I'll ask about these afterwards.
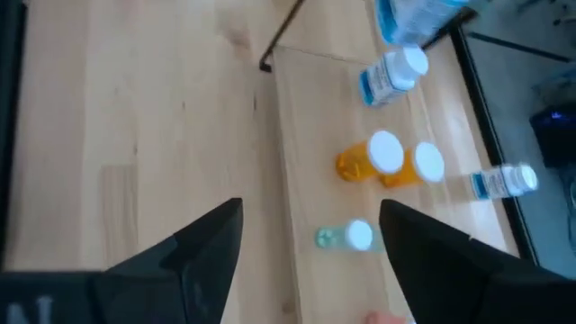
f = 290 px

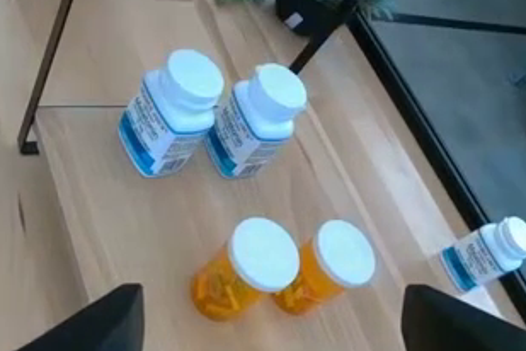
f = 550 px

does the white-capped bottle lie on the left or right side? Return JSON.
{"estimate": "left"}

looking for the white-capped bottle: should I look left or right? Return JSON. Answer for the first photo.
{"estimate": "right"}

